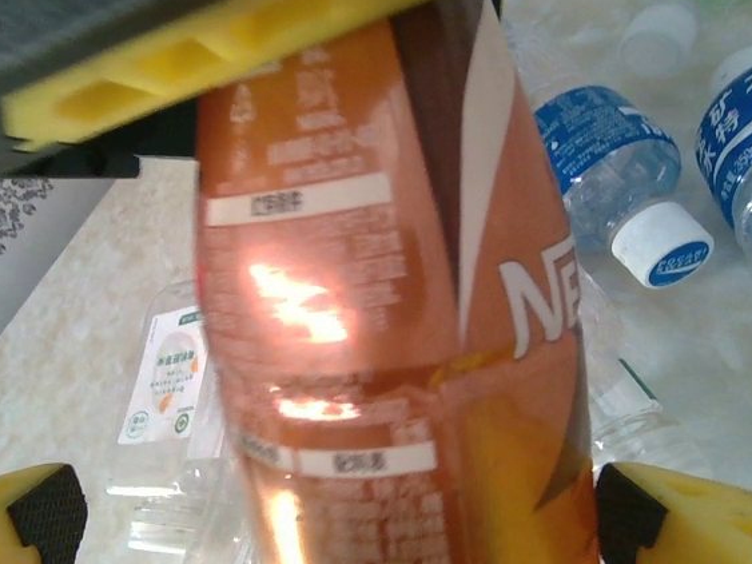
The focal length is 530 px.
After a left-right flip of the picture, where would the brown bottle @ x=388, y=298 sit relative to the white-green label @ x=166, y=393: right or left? left
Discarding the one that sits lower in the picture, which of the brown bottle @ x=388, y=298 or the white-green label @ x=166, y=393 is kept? the brown bottle
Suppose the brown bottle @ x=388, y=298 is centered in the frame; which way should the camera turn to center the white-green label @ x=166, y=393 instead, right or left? left
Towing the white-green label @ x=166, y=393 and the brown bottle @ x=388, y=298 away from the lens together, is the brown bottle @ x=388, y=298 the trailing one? yes
